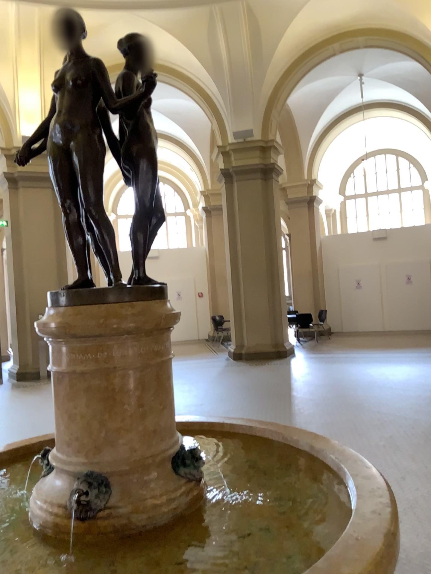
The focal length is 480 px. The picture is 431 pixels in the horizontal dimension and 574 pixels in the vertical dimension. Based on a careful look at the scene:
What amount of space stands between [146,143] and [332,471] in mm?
1493

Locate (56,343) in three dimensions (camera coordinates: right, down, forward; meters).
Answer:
(-0.55, 0.20, 1.65)

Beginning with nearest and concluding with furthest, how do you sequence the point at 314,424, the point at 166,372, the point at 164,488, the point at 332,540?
1. the point at 332,540
2. the point at 164,488
3. the point at 166,372
4. the point at 314,424

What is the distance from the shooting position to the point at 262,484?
2004 mm

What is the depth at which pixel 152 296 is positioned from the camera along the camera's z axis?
68.3 inches

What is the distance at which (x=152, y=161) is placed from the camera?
1805 mm

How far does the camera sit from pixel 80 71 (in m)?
1.65

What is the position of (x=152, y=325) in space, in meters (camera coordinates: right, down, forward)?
(-0.23, 0.14, 1.69)

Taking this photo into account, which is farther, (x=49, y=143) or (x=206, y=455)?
(x=206, y=455)

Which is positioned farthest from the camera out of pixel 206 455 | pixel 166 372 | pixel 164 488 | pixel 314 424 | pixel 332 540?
pixel 314 424

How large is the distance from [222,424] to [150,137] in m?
1.53

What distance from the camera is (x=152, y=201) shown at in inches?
71.9

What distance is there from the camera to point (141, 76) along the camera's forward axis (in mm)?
1708

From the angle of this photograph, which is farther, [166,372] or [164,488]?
[166,372]

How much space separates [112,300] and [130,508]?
0.68 m

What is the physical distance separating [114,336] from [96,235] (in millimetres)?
379

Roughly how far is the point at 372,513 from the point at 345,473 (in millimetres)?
346

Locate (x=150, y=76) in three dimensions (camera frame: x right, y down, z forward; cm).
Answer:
(-24, -75, 171)

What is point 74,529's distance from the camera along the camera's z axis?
4.96ft

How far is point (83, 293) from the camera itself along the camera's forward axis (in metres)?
1.65

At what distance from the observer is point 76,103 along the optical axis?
1639 millimetres

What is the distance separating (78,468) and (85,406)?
22 cm
